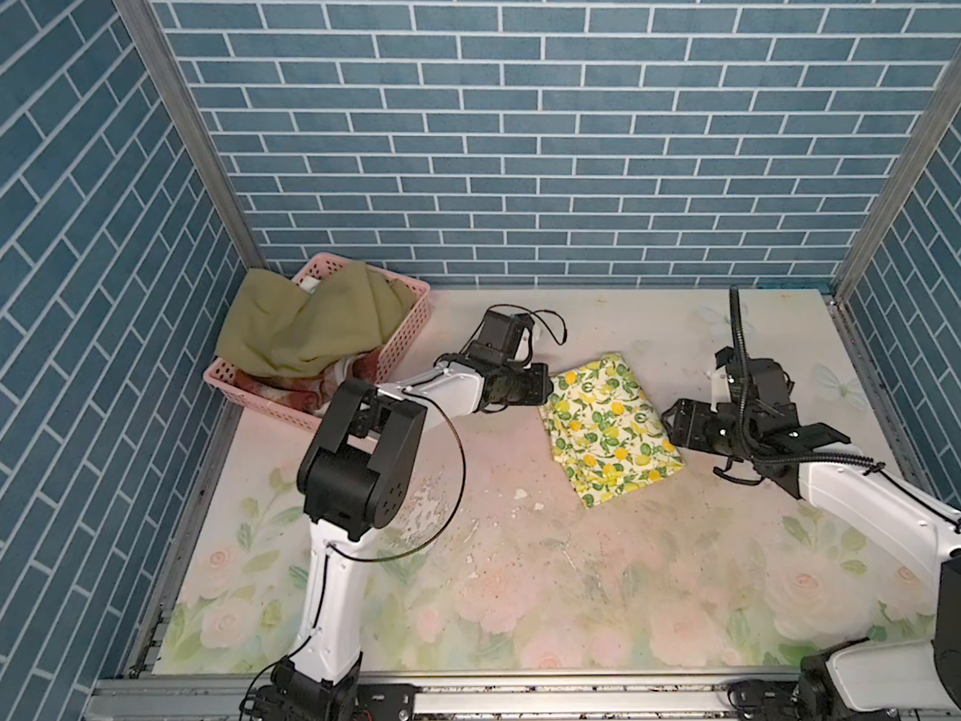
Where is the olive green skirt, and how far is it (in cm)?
(270, 324), 108.8 cm
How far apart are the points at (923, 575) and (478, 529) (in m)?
0.592
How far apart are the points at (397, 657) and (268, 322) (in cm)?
61.6
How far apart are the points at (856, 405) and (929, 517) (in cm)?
61.7
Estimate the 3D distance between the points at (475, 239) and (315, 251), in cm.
31.8
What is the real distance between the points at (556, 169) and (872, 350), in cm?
72.1
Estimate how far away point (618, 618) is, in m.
0.833
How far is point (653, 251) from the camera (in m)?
1.216
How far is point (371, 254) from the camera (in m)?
1.203
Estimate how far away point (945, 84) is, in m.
0.937
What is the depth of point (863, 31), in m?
0.889
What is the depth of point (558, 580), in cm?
86.6
